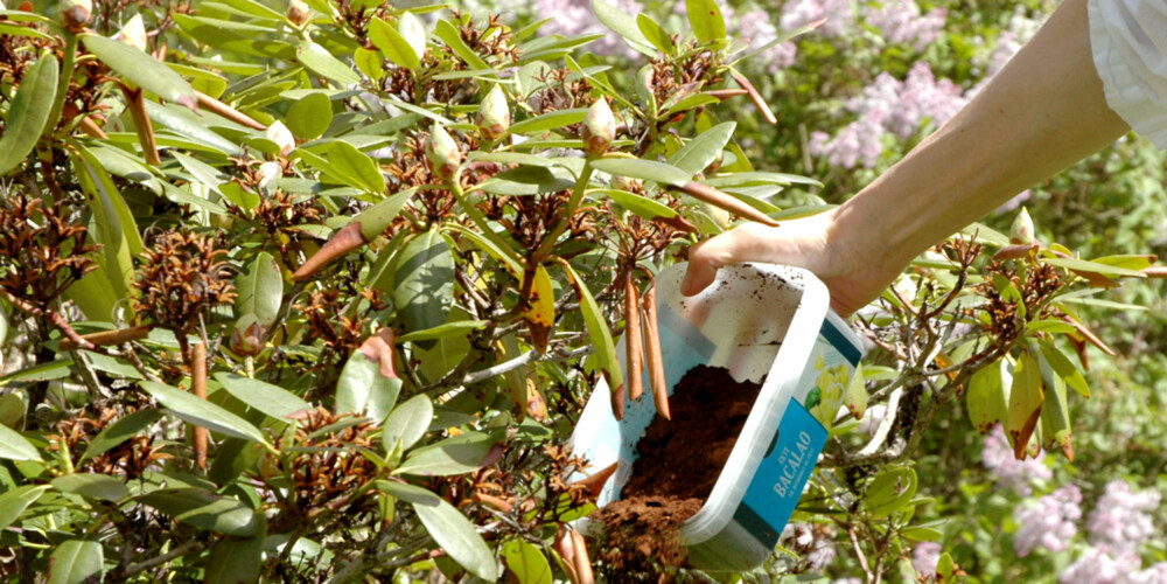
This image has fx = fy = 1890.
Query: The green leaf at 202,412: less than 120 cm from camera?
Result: yes
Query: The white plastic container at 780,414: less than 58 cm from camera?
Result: no
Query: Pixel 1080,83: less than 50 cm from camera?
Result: no
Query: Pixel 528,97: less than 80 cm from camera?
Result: no
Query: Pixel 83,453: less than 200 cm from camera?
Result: yes
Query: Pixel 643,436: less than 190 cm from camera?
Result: yes
